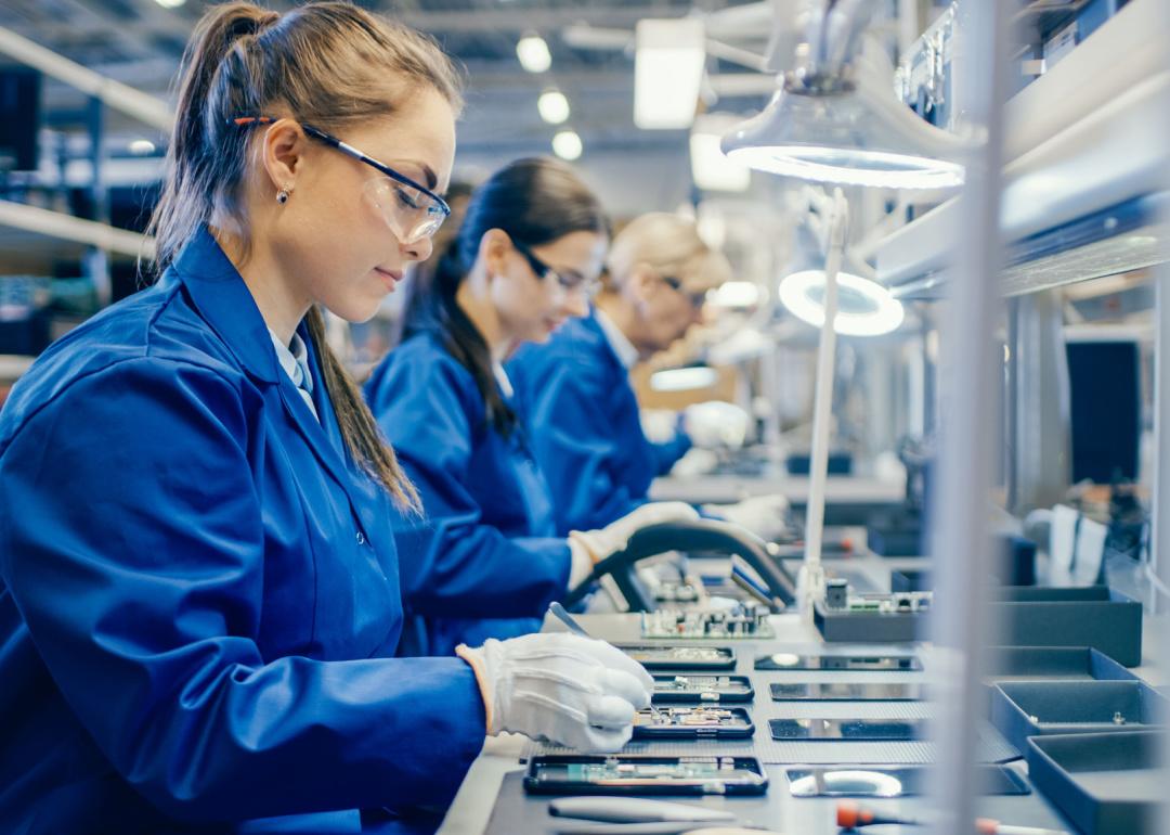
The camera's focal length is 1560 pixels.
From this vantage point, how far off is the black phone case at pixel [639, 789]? 0.945 m.
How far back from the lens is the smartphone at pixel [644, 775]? 0.964 m.
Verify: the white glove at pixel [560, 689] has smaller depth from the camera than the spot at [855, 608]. Yes.
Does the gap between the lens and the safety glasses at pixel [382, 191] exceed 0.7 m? Yes.
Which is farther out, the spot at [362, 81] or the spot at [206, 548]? The spot at [362, 81].
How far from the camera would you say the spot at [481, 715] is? 0.956 m.
